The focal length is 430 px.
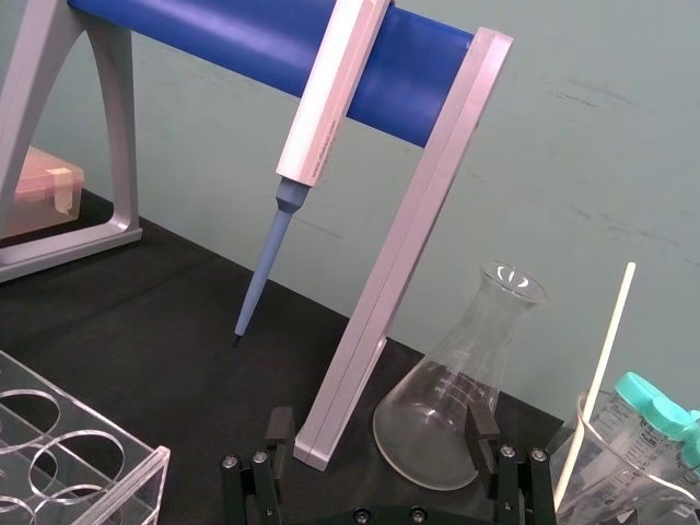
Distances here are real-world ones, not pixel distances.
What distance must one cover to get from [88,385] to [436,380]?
0.227 m

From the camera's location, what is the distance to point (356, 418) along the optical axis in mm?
328

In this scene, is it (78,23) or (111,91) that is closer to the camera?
(78,23)

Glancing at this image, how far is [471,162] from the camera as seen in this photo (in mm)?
603

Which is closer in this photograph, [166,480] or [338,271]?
[166,480]

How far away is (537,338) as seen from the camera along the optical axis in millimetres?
656

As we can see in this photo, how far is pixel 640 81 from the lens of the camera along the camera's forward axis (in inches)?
20.20

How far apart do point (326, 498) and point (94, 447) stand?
137 mm

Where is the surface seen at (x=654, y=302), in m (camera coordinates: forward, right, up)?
(0.588, 0.413, -0.045)

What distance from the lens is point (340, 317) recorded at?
0.450m

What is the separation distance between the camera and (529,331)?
65.6 centimetres

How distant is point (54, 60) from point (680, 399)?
817 millimetres

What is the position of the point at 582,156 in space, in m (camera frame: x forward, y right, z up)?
(0.559, 0.298, 0.147)

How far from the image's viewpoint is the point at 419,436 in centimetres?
28.1

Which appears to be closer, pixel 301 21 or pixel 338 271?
pixel 301 21

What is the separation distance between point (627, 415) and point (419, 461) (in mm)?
132

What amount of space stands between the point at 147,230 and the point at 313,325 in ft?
0.712

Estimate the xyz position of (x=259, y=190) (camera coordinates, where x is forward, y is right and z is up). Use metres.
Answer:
(0.740, -0.163, 0.135)

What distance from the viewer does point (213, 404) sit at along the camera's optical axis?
29.9 cm

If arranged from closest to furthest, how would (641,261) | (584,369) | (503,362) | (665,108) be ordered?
(503,362)
(665,108)
(641,261)
(584,369)

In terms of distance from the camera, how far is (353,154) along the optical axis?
0.661 metres

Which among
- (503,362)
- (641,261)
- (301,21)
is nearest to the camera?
(301,21)
